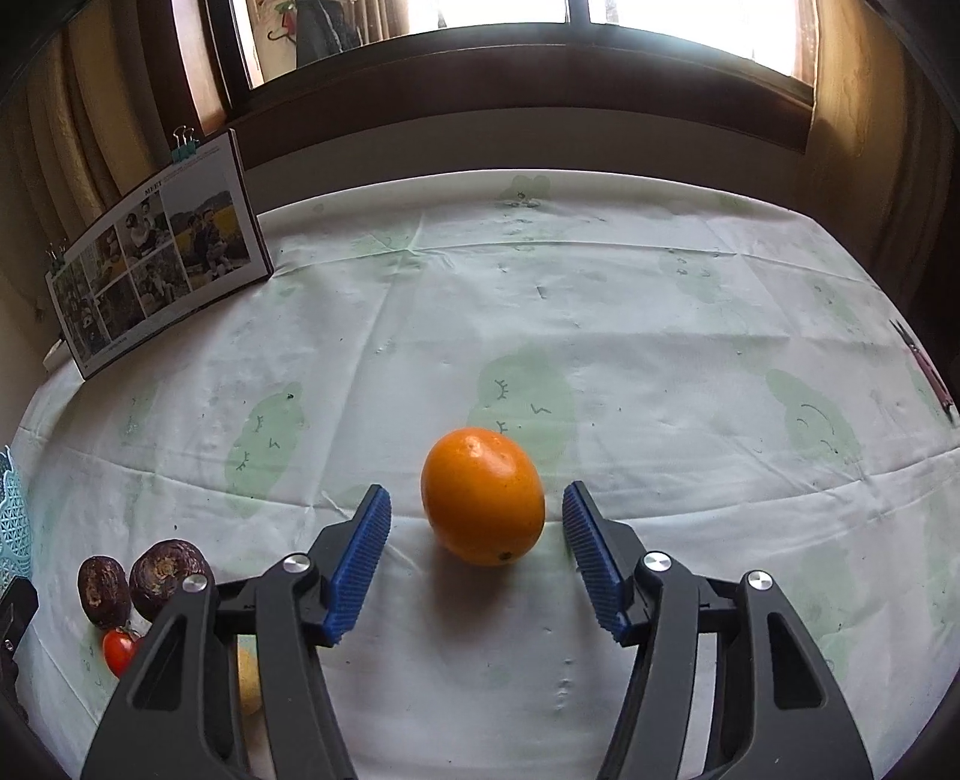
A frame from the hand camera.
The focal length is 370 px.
- How wide is the orange, for grasping purposes?
[A] 15.1 cm
[B] 3.5 cm
[C] 1.7 cm
[D] 7.2 cm
- B
- What's the depth to the orange?
[A] 5.8 cm
[B] 9.8 cm
[C] 3.4 cm
- B
